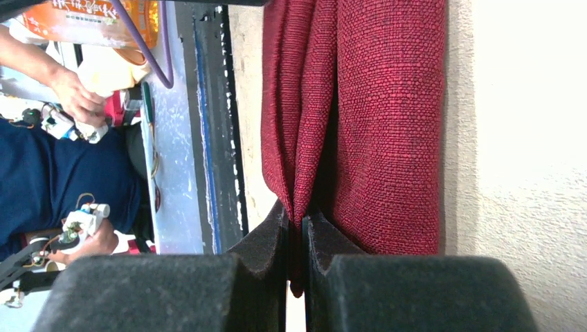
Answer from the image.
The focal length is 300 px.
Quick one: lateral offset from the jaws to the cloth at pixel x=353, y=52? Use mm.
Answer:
right 20
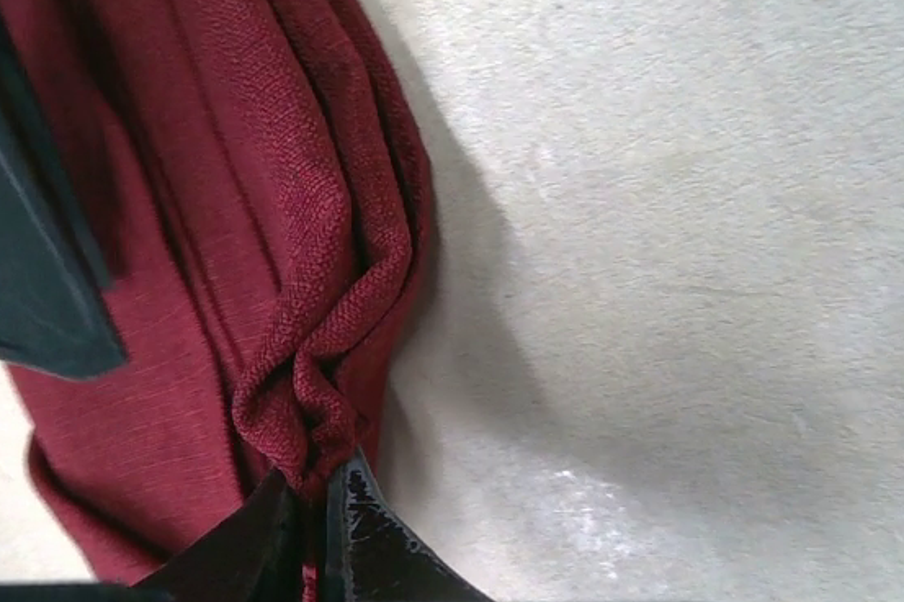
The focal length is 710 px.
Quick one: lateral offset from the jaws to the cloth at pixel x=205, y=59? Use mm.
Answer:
left 27
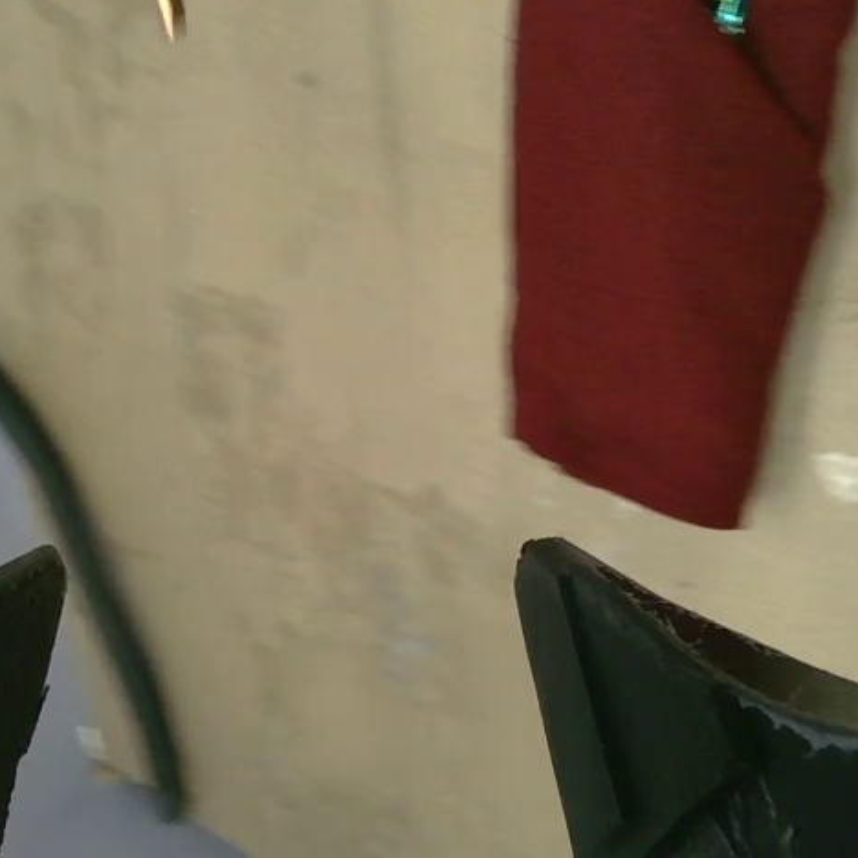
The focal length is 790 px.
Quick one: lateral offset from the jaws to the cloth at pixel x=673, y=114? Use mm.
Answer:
right 93
